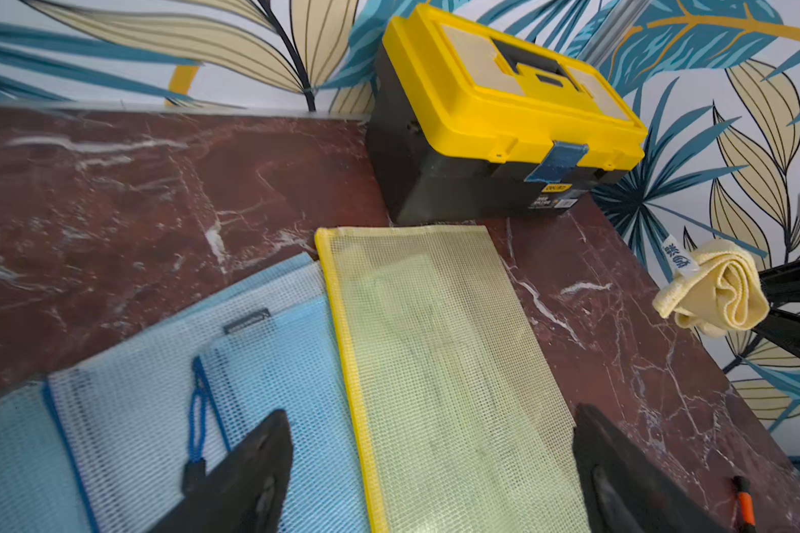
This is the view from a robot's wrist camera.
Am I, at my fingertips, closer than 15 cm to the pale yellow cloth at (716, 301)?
No.

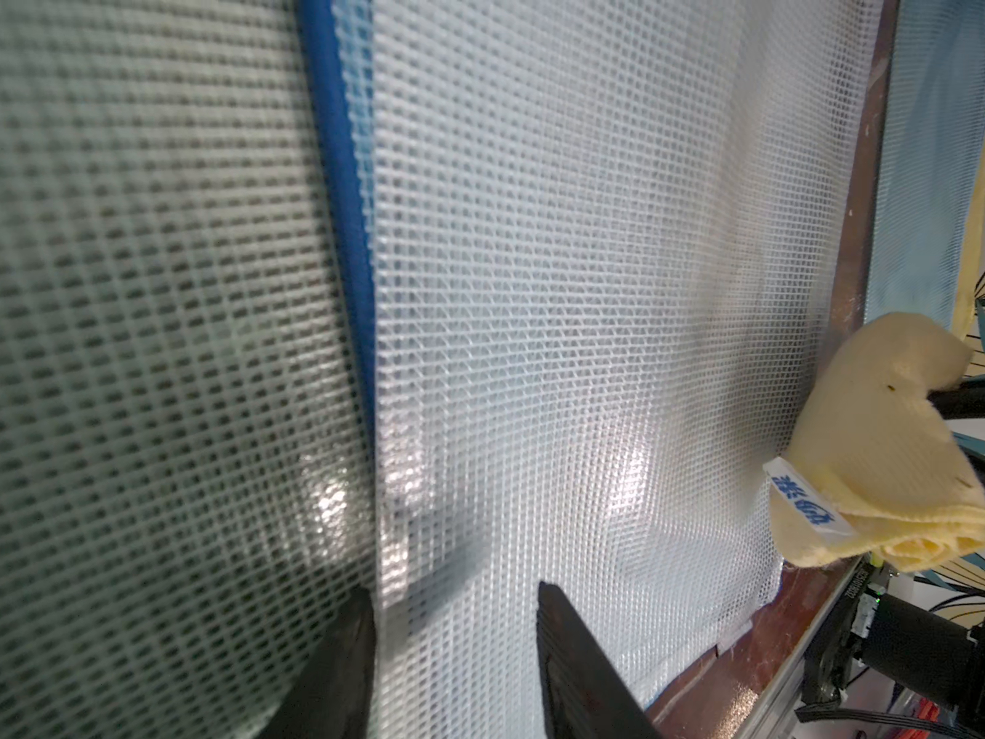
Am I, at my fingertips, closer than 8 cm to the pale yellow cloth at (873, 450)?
No.

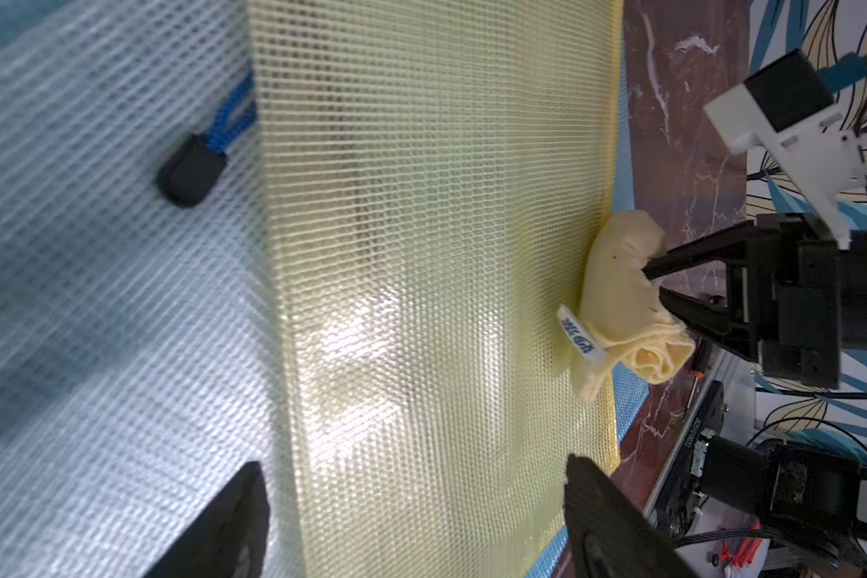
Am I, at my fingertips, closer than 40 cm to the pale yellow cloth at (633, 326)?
Yes.

